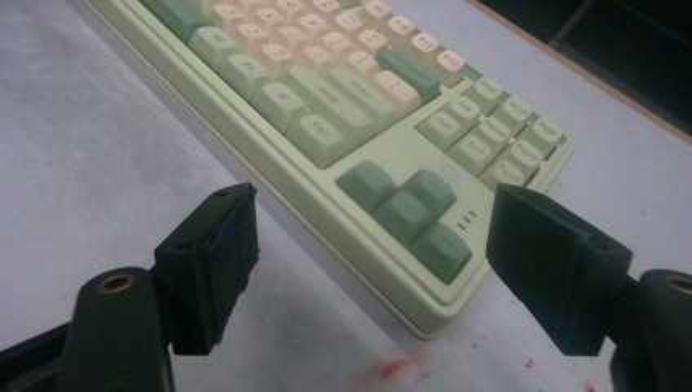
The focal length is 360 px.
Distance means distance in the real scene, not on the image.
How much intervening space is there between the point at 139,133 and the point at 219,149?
34mm

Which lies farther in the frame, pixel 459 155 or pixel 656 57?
pixel 656 57

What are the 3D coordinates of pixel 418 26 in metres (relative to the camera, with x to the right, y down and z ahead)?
(0.065, -0.150, 0.315)

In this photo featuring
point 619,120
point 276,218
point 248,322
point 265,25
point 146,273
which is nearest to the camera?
point 146,273

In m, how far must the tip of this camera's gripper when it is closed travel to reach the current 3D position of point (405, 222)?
0.023

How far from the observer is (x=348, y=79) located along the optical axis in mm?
173

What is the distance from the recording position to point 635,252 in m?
0.209

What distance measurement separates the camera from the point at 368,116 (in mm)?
160

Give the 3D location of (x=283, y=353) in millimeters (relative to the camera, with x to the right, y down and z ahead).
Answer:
(-21, 52, 117)

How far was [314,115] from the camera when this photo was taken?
0.496 ft

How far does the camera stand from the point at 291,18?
196 millimetres

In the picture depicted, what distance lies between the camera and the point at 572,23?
1.315 metres

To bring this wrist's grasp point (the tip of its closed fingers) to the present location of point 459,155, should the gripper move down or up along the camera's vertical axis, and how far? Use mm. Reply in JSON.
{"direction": "up", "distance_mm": 25}

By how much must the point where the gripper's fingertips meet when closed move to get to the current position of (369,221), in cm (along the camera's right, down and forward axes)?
(0.0, 0.3, 2.2)

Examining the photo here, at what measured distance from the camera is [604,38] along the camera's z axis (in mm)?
1269

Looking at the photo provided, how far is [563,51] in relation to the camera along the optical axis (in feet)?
4.481

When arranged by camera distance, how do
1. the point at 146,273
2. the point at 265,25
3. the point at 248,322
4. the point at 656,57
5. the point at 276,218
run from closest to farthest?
the point at 146,273, the point at 248,322, the point at 276,218, the point at 265,25, the point at 656,57

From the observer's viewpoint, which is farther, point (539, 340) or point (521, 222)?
point (539, 340)

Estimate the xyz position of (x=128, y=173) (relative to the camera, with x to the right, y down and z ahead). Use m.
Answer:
(-0.086, -0.009, 0.140)

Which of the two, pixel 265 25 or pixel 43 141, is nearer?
pixel 43 141

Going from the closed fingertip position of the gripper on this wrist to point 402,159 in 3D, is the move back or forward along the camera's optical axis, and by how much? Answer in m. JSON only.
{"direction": "forward", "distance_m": 0.047}

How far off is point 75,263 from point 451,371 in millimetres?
135

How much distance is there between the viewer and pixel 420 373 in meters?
0.127

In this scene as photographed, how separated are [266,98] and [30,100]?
99 millimetres

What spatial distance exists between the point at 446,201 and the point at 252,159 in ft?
0.274

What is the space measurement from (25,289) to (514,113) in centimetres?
21.6

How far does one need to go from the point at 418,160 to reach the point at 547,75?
0.836ft
